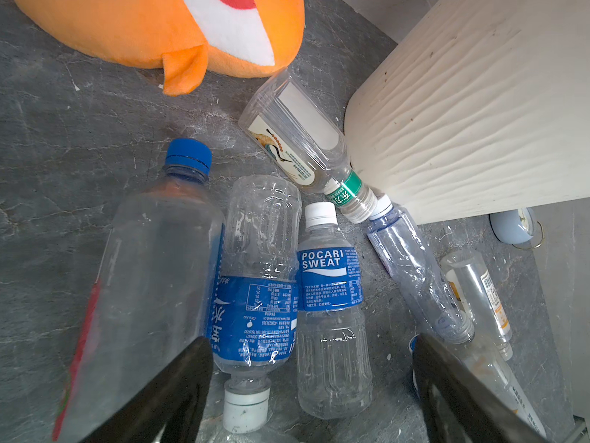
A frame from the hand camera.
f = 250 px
Camera-wise, pixel (300, 17) or pixel (192, 221), which is closer? -> pixel (192, 221)
is pixel (569, 155) further away than 40 cm from cam
(Y/N) -> N.
Is pixel (142, 133) farther from the camera than pixel (401, 377), or is it the other way around? -> pixel (401, 377)
Kindly provide the distance between pixel (300, 17) and pixel (401, 377). (in cm) -> 37.6
